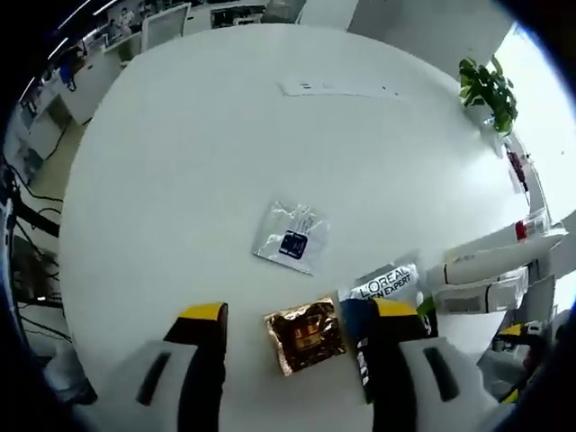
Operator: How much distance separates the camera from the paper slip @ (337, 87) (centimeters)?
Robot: About 28.4cm
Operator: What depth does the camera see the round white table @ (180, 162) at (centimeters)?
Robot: About 19.3cm
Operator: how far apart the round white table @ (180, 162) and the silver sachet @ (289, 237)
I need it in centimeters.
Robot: About 15.6cm
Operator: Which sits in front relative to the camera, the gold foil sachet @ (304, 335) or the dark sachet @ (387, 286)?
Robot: The gold foil sachet
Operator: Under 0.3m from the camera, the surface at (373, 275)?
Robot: Yes
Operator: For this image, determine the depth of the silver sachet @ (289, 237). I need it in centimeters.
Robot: About 17.8cm
